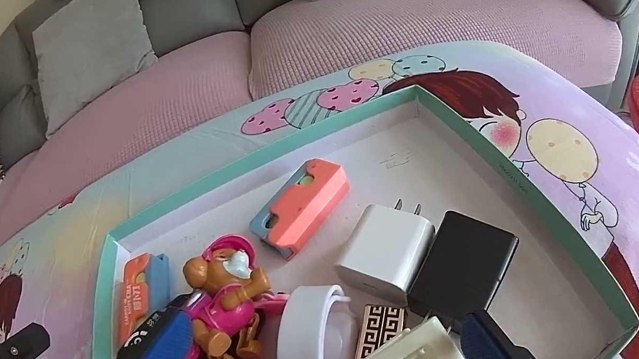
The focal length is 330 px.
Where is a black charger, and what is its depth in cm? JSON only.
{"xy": [462, 270], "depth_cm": 14.1}
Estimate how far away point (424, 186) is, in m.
0.213
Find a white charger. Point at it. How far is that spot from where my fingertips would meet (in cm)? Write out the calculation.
Where the fingertips would meet: pixel (326, 305), depth ~ 12.9 cm
White charger: pixel (383, 253), depth ~ 15.9 cm
Forward = object depth - fingertip depth = 15.9 - 12.9 = 3.0 cm
Right of the fingertips ~ 2.9 cm
Down from the fingertips ~ -1.8 cm
Distance = sqrt(forward**2 + right**2 + down**2) = sqrt(3.0**2 + 2.9**2 + (-1.8)**2) = 4.5 cm
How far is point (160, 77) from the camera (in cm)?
58.1
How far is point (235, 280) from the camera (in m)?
0.163
